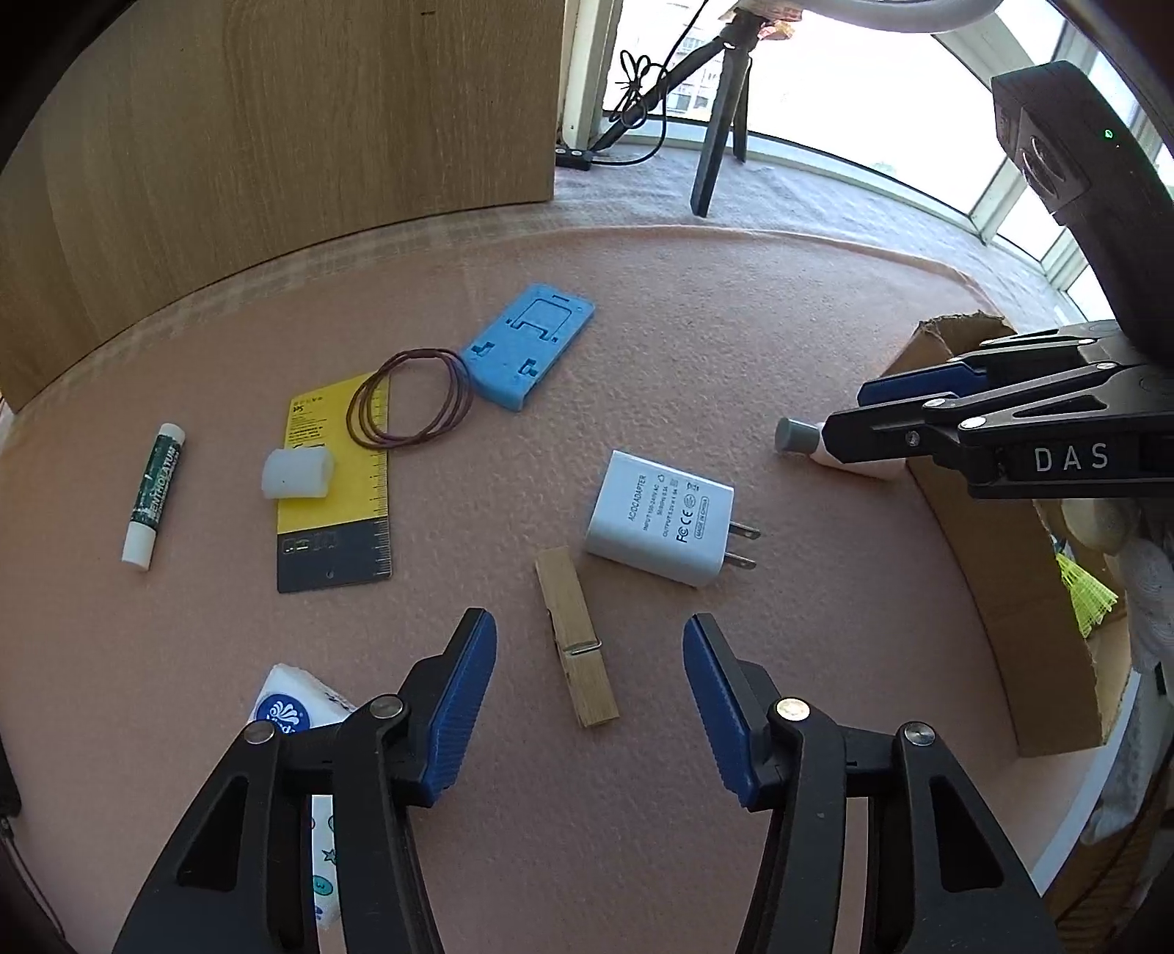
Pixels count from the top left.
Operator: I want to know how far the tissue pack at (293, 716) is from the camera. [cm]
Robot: 9.9 cm
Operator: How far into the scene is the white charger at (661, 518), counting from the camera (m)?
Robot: 0.148 m
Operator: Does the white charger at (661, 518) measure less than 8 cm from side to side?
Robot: yes
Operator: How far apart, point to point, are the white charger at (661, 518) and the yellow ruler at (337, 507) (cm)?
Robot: 12.2 cm
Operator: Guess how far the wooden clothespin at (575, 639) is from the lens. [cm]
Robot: 13.8 cm
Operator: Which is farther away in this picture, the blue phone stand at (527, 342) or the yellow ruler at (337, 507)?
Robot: the blue phone stand
